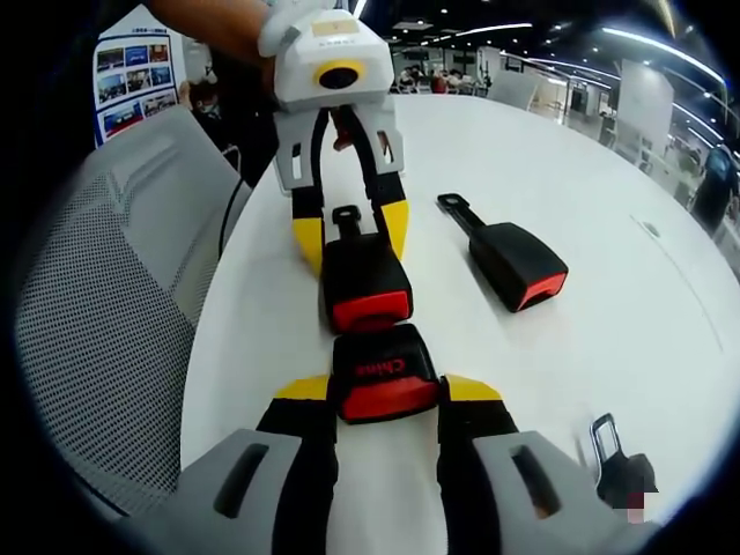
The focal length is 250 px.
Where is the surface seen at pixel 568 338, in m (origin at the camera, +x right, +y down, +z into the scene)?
(0.133, 0.045, 0.129)

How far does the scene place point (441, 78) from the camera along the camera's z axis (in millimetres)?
3425

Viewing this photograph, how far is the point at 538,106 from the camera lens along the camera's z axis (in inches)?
140.84

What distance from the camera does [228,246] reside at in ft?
0.76

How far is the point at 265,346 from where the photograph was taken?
0.481 ft

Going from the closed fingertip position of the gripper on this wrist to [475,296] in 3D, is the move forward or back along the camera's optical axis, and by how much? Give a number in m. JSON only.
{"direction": "forward", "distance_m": 0.038}

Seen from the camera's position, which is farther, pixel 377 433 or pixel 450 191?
pixel 450 191

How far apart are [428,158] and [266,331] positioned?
335 millimetres

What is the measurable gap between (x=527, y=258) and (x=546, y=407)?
0.10 meters

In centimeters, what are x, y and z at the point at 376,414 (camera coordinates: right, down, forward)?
(-0.1, 6.4, 9.8)

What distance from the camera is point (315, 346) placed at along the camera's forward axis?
0.15 meters

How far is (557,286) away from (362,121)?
0.600 feet

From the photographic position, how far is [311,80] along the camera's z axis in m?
0.10

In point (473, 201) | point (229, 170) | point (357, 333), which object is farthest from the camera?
point (229, 170)

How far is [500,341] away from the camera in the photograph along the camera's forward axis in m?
0.14

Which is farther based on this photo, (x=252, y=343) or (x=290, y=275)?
(x=290, y=275)

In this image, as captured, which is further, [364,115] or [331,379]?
[364,115]

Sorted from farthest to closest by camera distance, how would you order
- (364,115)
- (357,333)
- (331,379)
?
1. (364,115)
2. (357,333)
3. (331,379)

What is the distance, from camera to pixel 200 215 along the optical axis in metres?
0.24

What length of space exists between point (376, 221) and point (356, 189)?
125 mm

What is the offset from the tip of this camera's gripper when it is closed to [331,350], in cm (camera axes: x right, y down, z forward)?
(-3.3, -1.5, 1.7)

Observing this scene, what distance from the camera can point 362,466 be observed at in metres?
0.09

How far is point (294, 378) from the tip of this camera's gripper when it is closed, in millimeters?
54

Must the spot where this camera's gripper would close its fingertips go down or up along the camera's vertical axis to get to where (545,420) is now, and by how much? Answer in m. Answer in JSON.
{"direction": "down", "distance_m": 0.021}

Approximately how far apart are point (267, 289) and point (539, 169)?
442 millimetres

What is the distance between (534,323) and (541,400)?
56mm

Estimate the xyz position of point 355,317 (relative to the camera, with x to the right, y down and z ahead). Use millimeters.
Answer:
(-12, 24, 133)
